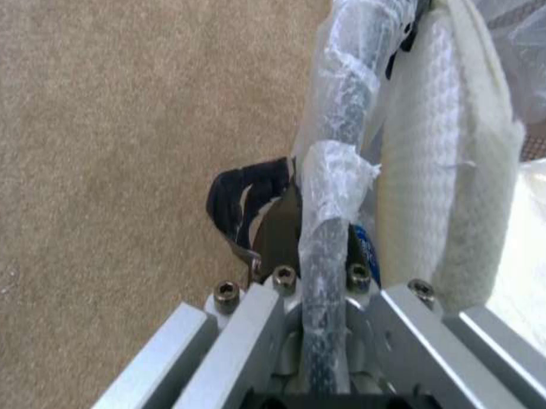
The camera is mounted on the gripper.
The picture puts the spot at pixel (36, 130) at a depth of 34.2 centimeters.
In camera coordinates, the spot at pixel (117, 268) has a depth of 32.9 centimeters.
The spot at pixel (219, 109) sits 43.5 centimeters from the camera.
